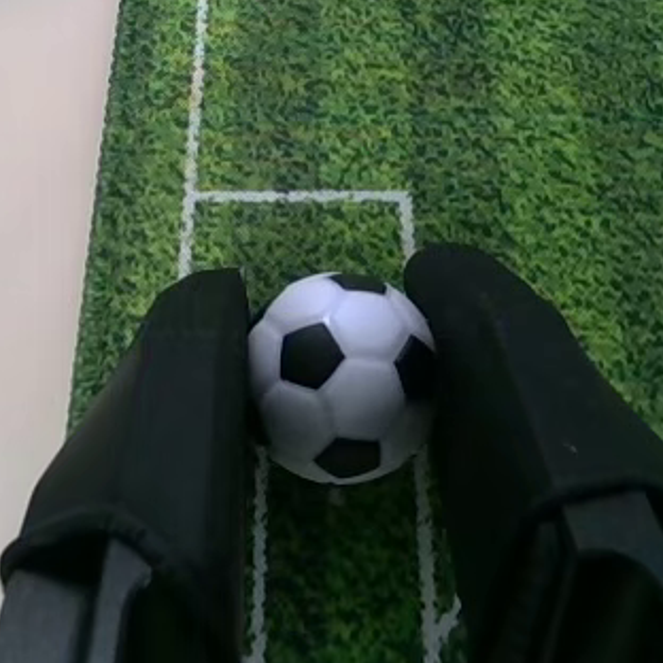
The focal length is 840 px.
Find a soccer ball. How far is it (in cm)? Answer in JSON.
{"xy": [347, 379], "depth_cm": 7.8}
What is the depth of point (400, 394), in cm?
7.9
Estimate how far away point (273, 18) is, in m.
0.128
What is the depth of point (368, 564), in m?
0.092
